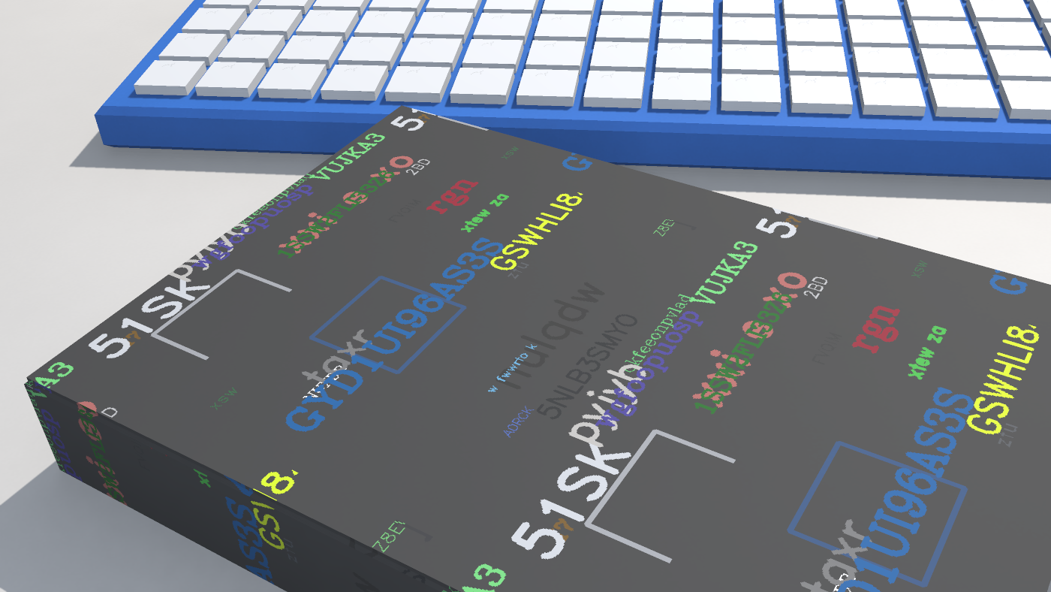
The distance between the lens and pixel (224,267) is 9.9 inches.
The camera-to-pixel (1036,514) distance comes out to 7.3 inches.
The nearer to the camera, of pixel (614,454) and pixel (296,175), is pixel (614,454).
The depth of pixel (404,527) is 7.5 inches.
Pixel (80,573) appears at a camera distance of 8.6 inches.
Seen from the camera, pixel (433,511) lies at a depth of 7.6 inches.
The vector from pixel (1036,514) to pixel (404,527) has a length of 4.1 inches.
